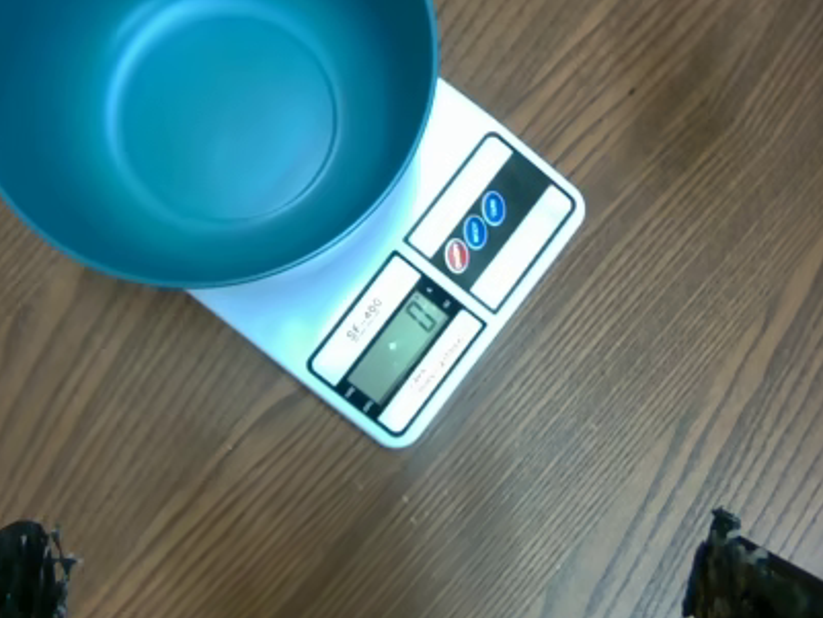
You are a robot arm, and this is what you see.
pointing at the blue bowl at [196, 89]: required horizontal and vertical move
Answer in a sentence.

For a straight-on approach to the blue bowl, shift the end effector 8.2 cm to the left and 3.7 cm up.

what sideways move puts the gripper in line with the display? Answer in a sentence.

The sideways correction needed to align the end effector with the display is 0.9 cm to the right.

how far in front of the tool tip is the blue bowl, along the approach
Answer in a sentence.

Moving straight along its axis, the tool tip reaches the level of the blue bowl after 23.8 cm.

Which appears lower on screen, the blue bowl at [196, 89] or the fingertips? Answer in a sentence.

In the frame, the fingertips appear lower than the blue bowl at [196, 89].

